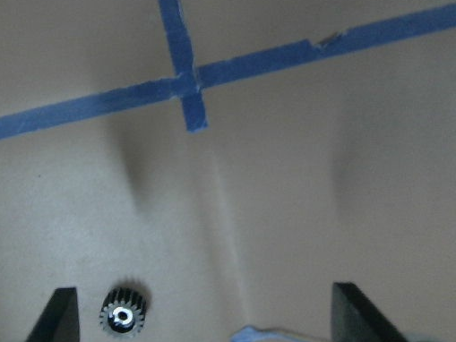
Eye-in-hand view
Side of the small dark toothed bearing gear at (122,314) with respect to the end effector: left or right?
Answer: I'm going with left.
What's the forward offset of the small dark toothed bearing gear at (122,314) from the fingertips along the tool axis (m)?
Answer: About 0.04 m along the axis.
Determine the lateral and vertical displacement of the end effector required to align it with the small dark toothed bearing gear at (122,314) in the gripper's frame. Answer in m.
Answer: It's 0.04 m to the left and 0.03 m down in the gripper's frame.
